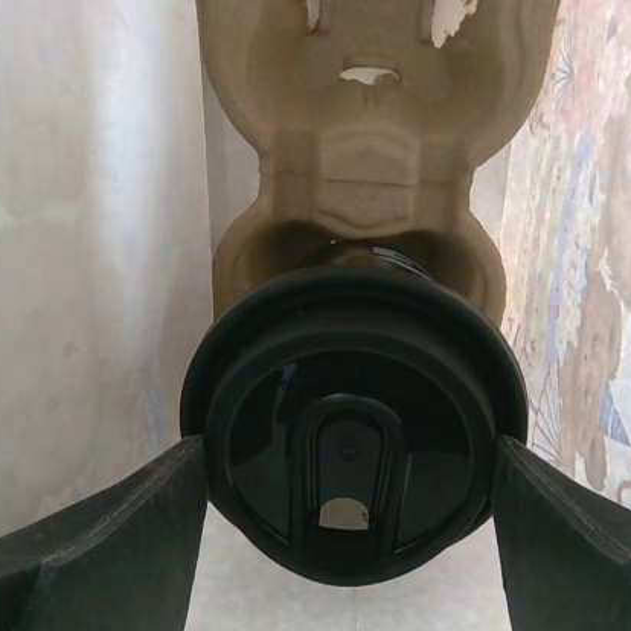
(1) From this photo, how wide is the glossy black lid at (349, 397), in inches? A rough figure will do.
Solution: about 3 in
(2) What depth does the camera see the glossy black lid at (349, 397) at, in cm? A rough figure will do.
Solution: about 14 cm
